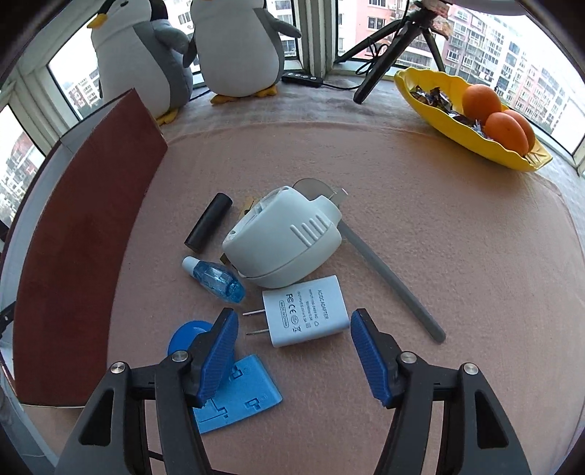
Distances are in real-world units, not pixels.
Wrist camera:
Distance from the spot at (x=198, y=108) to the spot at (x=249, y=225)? 31 centimeters
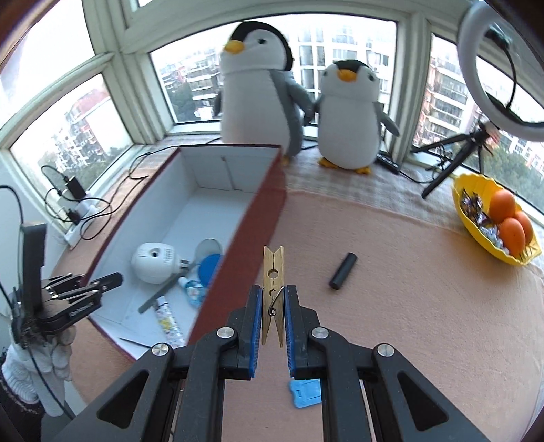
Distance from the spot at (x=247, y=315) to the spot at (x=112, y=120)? 74 centimeters
